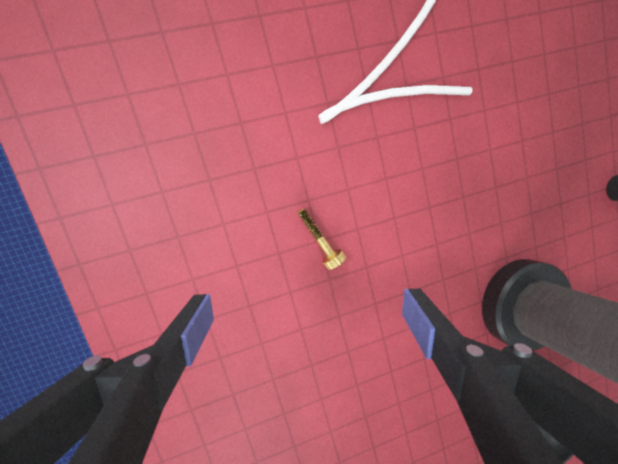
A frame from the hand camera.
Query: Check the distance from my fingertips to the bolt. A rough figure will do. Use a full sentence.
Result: Measured at the fingertips, my distance to the bolt is 106 mm.
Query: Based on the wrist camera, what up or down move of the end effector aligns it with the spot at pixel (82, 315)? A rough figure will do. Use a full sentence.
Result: In the gripper's frame, the spot at pixel (82, 315) sits relative to its pointing line, up or down, at 55 mm down.
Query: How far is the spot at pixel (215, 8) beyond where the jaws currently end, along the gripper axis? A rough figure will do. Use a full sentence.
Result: Only counting the approach direction, the spot at pixel (215, 8) is forward of the fingertip plane by 136 mm.
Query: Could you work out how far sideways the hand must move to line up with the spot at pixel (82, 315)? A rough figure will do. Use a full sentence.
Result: In the left-right direction, the spot at pixel (82, 315) is displaced from the claw by 170 mm left.
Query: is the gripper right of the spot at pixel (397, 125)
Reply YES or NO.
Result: NO
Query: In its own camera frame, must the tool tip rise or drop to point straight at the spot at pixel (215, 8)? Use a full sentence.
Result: To point straight at the spot at pixel (215, 8), the robot's hand shifts in its camera picture up.
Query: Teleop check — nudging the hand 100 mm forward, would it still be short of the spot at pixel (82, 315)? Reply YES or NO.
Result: NO
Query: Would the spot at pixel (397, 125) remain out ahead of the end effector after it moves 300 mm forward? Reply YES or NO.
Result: NO
